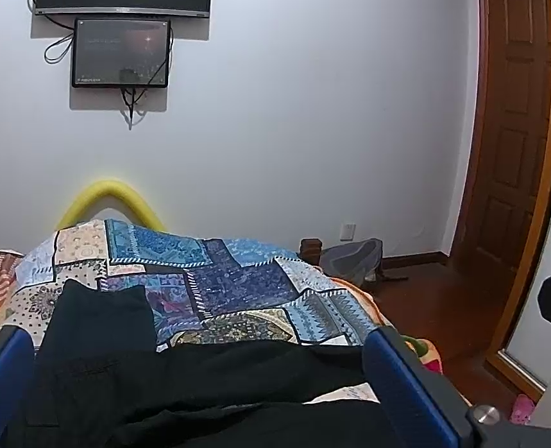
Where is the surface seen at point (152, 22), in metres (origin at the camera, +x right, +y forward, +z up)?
(-0.454, 1.362, 0.800)

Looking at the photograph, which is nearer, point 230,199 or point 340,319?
point 340,319

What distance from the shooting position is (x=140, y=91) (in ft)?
4.93

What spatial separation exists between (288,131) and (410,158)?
82.3 cm

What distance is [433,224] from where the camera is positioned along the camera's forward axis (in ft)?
8.09

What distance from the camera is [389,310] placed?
6.165 ft

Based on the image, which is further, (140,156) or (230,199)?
(230,199)

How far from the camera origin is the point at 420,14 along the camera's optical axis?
6.302ft

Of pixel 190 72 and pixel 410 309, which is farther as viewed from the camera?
pixel 410 309

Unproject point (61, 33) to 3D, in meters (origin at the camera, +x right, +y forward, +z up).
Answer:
(-0.829, 1.284, 0.779)

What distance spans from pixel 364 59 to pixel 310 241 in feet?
3.58

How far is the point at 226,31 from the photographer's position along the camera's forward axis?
155.5 cm

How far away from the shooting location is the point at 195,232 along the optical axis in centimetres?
181.7

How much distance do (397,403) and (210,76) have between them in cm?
167.1

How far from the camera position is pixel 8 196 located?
1.40m

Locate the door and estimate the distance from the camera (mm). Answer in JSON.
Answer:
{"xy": [511, 112], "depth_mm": 1904}

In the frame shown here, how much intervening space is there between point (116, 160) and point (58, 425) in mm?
1332

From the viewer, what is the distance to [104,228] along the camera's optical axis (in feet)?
3.08
